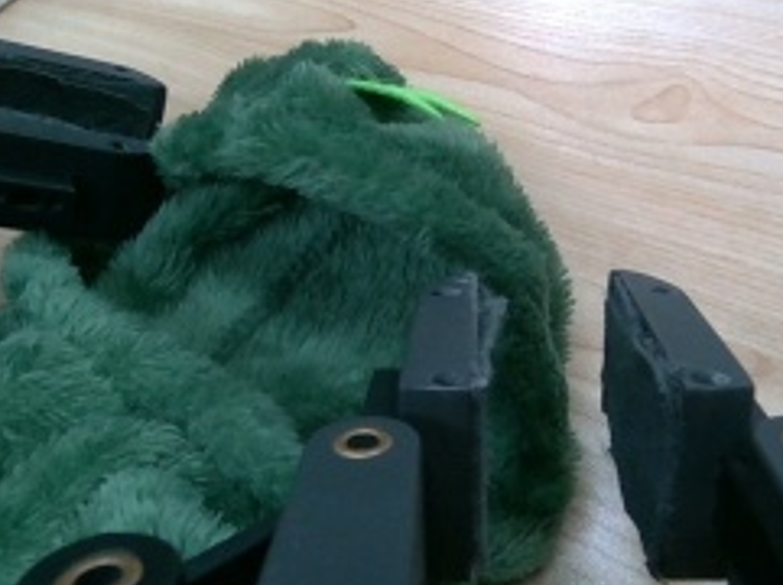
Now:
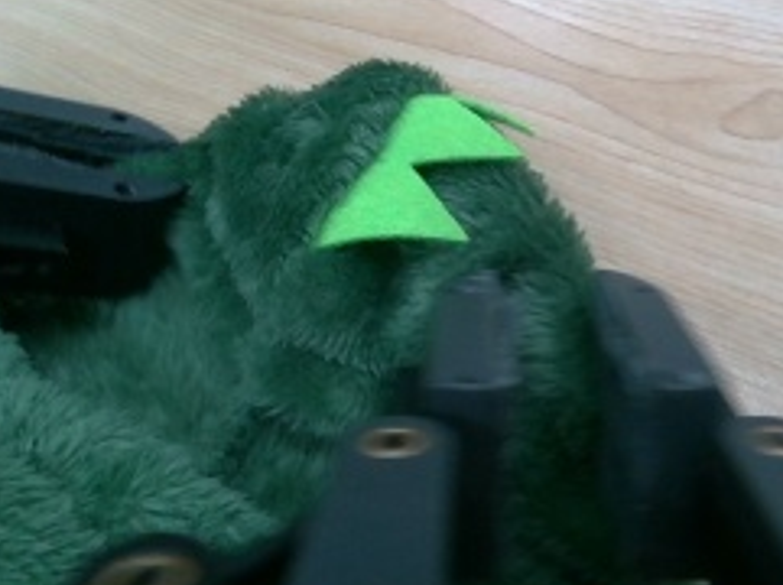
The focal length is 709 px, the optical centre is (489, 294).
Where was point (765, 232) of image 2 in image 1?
[658, 190]
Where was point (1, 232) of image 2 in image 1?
moved
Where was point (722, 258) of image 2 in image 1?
[623, 210]
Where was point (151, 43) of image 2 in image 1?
[192, 77]
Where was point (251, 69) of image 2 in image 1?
hidden
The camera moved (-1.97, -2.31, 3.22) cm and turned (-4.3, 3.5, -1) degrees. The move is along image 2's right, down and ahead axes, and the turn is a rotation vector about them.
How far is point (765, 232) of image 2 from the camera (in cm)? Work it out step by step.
Same point in image 1: (658, 190)
Lens distortion: small
With the camera's turn undone = (658, 190) rotated by (4.3, -3.5, 1) degrees = (617, 139)
Shift in x = 617 - 765 = -148 px
Pixels from centre = 617 - 489 = 128 px
Depth = (focal length * move right - pixels from centre * move ahead) / shift = (709 * (-1.97) - 128 * 3.22) / (-148) = (-1396.73 - 412.16) / (-148) = -1808.89 / (-148) = 12.2 cm
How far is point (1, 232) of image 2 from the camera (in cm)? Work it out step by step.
Same point in image 1: it moved, so can't triangulate
Estimated depth ≈ 9.4 cm
